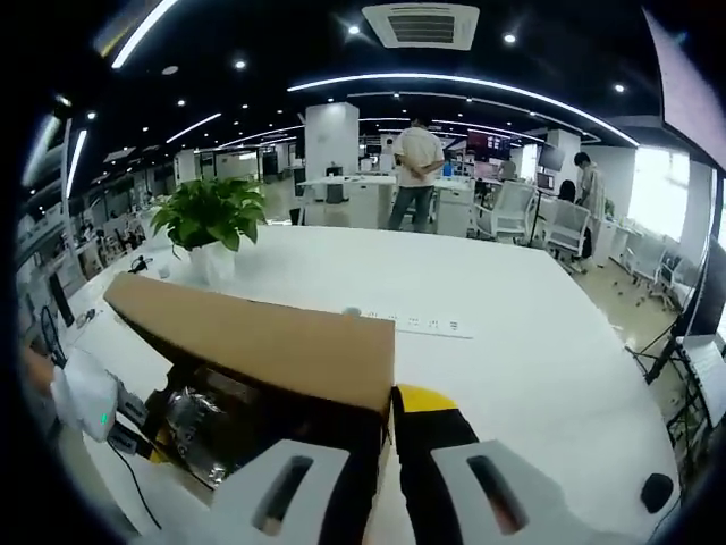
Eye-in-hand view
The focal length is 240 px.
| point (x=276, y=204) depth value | 4.8 meters |
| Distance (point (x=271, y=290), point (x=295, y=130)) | 6.2 meters |
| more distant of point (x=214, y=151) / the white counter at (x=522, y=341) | point (x=214, y=151) |
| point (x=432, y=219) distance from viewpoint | 3.1 meters |
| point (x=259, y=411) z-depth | 0.2 meters |
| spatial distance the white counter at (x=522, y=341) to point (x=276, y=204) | 5.4 meters |
